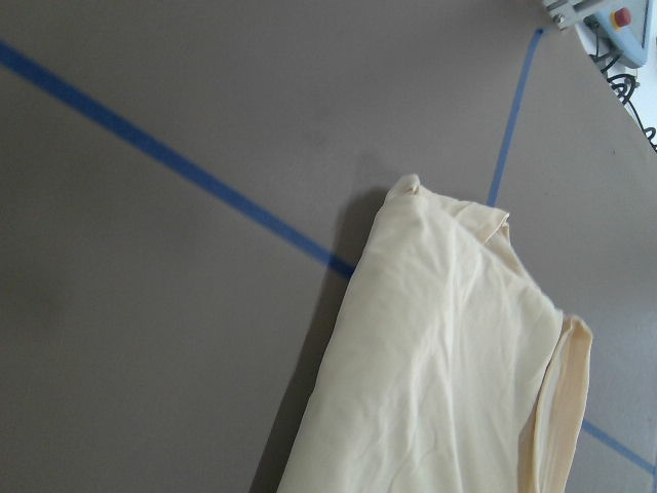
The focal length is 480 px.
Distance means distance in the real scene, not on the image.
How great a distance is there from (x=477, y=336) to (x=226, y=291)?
20.8cm

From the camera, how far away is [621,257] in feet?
1.779

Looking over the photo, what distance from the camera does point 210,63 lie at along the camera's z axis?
0.265m

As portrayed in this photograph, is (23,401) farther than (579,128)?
No

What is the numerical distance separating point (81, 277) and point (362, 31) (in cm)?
24.8

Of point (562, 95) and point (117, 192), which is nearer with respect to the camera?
point (117, 192)

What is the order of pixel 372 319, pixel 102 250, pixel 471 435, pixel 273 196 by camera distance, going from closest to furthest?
1. pixel 102 250
2. pixel 273 196
3. pixel 372 319
4. pixel 471 435

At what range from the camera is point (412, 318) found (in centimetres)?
32.0

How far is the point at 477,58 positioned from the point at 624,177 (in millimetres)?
283

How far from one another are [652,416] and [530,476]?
0.281m

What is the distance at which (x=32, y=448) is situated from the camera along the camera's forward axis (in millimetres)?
197

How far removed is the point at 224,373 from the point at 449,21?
33.4 centimetres

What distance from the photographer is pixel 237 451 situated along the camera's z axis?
9.71 inches

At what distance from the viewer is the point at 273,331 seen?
269 millimetres

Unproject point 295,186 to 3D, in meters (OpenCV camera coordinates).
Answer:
(-0.021, -0.038, 0.289)

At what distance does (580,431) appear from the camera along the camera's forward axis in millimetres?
453

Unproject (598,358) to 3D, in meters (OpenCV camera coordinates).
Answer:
(0.276, 0.112, 0.487)

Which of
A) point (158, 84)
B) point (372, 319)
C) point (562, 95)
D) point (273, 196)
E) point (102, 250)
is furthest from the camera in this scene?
point (562, 95)

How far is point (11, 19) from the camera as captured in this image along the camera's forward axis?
0.687ft

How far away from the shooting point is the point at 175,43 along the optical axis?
10.00 inches

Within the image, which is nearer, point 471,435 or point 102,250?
point 102,250

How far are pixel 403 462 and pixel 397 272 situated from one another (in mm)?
122

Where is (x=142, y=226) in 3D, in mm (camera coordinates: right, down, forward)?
(-91, -11, 233)
